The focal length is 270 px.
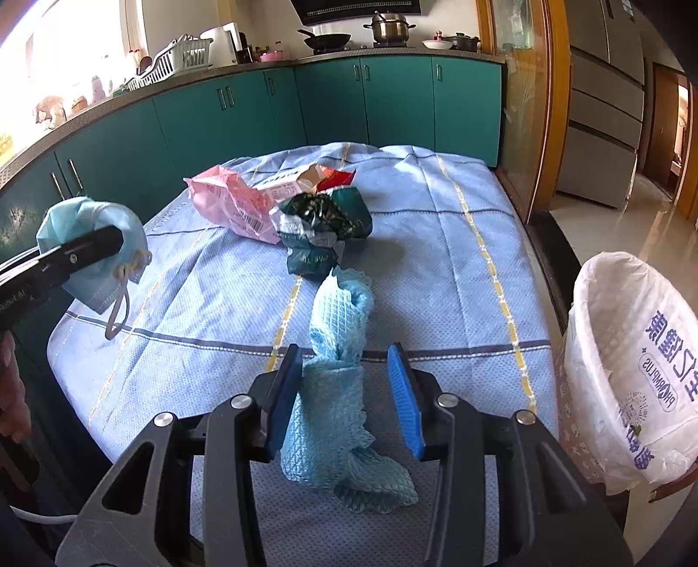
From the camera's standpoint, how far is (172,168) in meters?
0.697

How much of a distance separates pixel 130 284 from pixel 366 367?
0.962 feet

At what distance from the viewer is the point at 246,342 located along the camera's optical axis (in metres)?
0.178

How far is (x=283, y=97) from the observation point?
4.163ft

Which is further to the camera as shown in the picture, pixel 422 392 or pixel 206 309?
pixel 206 309

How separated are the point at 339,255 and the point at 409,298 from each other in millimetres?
63

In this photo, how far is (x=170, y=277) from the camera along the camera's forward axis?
0.797 ft

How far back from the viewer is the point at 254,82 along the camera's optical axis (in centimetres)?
99.8

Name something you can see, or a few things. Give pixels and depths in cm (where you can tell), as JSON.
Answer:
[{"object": "blue cloth", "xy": [436, 244], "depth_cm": 22.9}, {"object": "light-blue mesh cloth", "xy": [343, 384]}, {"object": "pink wrapper", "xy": [231, 205]}, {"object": "dark green wrapper", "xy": [323, 236], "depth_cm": 18.9}, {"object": "white bag", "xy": [633, 371]}]

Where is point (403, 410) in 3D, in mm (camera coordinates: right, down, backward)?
(20, 43, -83)

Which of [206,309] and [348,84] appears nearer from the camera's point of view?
[206,309]

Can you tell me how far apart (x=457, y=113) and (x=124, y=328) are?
5.802ft

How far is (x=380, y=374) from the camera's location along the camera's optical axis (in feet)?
0.493

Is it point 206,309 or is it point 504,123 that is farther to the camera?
point 504,123

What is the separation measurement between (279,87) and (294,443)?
65.61 inches

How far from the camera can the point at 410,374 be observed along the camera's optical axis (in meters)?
0.090

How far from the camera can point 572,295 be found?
73.1cm

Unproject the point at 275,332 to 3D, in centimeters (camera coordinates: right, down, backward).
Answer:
(-4.9, 3.4, -18.1)
